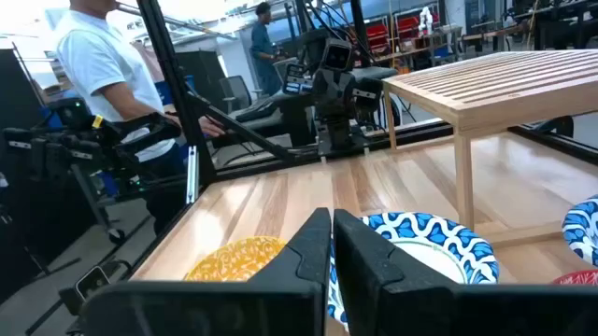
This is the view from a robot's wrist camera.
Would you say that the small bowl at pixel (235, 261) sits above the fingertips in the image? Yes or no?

No.

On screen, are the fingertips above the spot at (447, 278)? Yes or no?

Yes.

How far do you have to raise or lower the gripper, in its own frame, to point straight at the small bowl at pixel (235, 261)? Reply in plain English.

The TCP, moving up or down in the gripper frame to center on the small bowl at pixel (235, 261), needs to go 18 cm down.

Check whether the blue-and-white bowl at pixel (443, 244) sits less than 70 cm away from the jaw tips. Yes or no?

yes

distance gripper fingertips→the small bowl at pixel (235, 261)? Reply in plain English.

From the fingertips, the distance to the small bowl at pixel (235, 261) comes to 29 cm.

